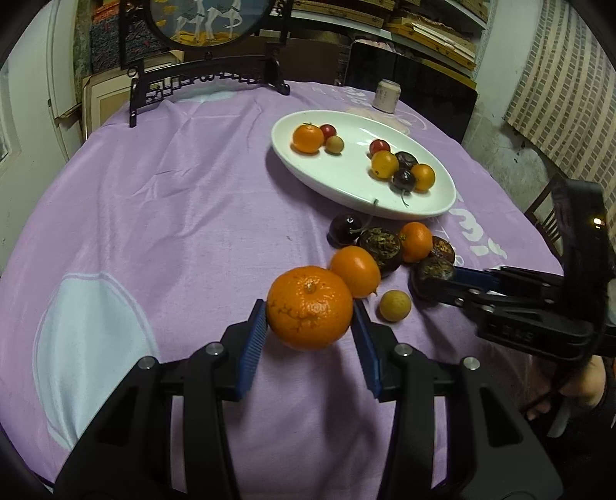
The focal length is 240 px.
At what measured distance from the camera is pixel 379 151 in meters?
0.278

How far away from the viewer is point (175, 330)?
133 millimetres

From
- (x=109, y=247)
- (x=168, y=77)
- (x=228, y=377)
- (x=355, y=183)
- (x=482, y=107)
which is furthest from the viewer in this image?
(x=482, y=107)

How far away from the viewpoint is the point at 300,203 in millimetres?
240

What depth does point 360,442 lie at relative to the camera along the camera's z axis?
4.12 inches

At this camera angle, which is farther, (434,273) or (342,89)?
(342,89)

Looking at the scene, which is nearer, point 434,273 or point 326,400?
point 326,400

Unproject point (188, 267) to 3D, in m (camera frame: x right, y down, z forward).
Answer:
(-0.092, 0.018, 0.165)

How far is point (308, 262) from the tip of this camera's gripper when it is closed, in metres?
0.066

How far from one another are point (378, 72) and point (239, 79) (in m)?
0.910

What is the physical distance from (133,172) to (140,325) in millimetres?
212

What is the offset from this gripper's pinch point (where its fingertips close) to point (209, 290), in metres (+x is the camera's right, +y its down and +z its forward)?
(-0.071, -0.002, 0.028)

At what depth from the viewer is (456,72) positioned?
3.348 ft

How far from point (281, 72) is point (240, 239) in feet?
1.729

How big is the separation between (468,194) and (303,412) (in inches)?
15.71

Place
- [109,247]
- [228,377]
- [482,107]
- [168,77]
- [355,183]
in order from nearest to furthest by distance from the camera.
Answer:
[228,377] → [109,247] → [355,183] → [168,77] → [482,107]

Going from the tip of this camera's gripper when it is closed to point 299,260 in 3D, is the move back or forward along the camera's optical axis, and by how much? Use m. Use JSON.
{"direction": "forward", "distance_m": 0.064}

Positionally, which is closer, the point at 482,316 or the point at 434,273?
the point at 482,316

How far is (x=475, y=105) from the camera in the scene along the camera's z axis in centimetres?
118.7

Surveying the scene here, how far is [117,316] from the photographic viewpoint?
0.122 meters

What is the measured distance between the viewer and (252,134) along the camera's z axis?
31.8 cm

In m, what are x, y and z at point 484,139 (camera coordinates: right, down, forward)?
(1.269, -0.752, 1.220)

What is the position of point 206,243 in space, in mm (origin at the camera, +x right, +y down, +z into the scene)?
(-83, 0, 184)

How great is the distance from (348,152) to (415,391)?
32.3 cm

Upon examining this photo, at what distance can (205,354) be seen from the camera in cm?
6.9

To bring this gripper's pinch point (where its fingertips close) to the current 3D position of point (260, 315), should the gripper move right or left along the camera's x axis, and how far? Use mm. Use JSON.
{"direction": "left", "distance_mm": 21}

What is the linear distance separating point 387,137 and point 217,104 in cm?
35.2
